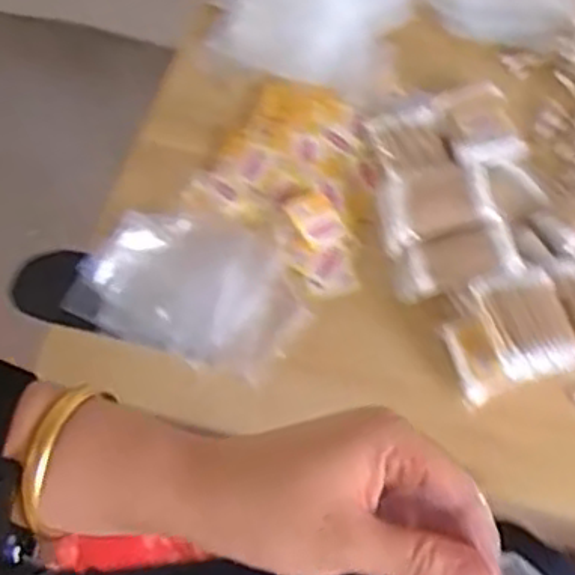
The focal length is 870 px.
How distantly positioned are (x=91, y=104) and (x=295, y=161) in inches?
33.40

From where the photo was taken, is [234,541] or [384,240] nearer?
[234,541]

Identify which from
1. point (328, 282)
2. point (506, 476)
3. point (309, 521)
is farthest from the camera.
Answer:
point (328, 282)

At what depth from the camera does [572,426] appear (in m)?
0.597

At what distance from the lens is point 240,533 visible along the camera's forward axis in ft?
1.119

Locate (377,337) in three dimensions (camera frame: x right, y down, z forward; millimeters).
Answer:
(64, 35, 625)

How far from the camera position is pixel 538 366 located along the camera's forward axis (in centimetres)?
57.4

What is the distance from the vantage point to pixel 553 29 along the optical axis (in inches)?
29.14

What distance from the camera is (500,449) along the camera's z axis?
1.933ft

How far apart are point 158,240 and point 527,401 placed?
0.961ft

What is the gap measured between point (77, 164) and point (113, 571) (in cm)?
104.1

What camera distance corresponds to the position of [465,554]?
33.8 cm

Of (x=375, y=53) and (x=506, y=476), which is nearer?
(x=506, y=476)

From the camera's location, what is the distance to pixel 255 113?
0.715m

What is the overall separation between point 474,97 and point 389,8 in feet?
0.415

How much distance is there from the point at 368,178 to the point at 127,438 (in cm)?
38.8

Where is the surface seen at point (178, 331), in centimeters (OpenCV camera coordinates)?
(-7.8, 3.1, 62.2)

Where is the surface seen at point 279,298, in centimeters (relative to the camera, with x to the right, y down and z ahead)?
(-0.6, 0.8, 64.1)

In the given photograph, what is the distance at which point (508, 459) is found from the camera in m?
0.588

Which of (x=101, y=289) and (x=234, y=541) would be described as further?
(x=101, y=289)

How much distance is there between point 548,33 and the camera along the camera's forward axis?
2.433 feet

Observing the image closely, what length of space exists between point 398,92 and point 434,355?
9.72 inches

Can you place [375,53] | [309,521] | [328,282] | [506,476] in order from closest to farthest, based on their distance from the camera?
[309,521] → [506,476] → [328,282] → [375,53]
